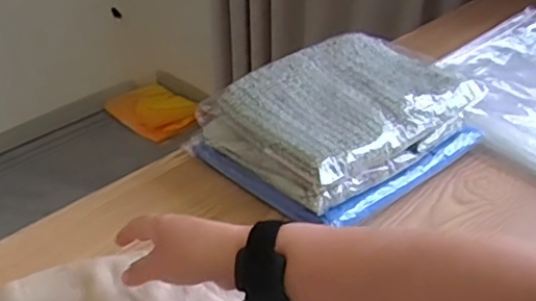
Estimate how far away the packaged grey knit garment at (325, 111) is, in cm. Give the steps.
Edges: (201, 141), (483, 93)
Physical size: about 33.2 cm
Size in the image = sqrt((483 - 201)^2 + (141 - 93)^2) = 286 px
Focal length: about 590 px
Depth = focal length * physical size / size in the image = 590 * 33.2 / 286 = 68.5 cm
